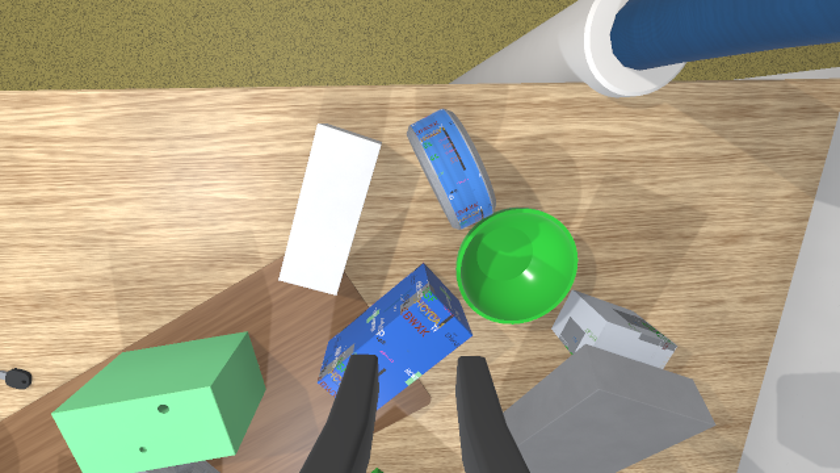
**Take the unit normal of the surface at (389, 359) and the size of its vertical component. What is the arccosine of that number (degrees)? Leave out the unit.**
0

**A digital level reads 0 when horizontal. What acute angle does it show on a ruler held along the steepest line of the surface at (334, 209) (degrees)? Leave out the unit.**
0

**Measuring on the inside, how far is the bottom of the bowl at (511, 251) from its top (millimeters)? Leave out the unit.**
36

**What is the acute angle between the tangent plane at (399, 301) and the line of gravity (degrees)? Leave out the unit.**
0

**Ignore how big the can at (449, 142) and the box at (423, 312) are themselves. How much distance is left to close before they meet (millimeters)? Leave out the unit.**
49

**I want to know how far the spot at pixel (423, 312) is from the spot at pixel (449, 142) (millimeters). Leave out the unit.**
129

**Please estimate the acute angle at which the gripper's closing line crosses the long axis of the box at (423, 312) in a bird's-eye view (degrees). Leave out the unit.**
42

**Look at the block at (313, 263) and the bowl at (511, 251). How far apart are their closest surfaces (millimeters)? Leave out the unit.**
84

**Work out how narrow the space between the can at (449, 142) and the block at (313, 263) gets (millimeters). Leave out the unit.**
20

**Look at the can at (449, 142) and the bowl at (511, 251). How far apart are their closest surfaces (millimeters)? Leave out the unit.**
5

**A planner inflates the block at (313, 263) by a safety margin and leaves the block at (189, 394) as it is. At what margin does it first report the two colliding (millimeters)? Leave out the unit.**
81

